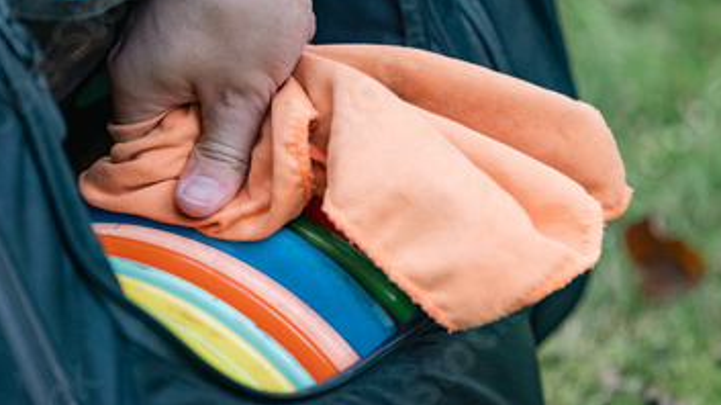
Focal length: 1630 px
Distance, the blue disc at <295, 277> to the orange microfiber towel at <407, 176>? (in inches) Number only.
2.9
